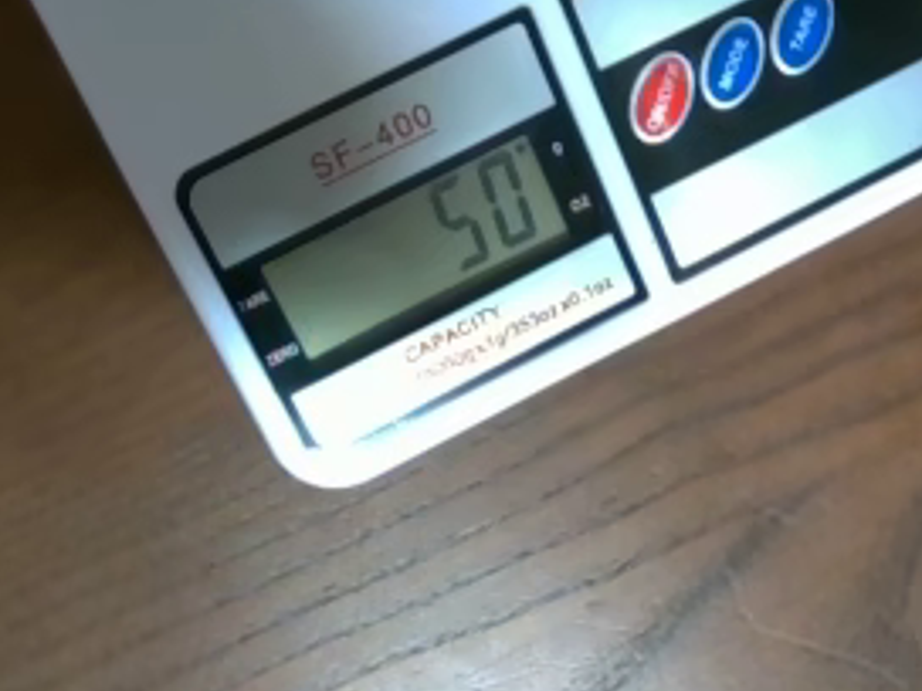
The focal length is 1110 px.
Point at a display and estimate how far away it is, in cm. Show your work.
Pixel: (476, 218)
Opposite edges: (285, 317), (548, 185)
Size in pixels = √((548 − 285)² + (317 − 185)²) = 294 px
Physical size ≈ 5.1 cm
Distance from the camera = focal length × physical size / size in pixels = 1110 × 5.1 / 294 = 19.3 cm
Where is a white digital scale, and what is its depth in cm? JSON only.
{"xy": [513, 76], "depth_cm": 18.7}
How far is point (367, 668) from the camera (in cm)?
21.8
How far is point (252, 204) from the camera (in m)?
0.184
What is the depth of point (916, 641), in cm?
23.4
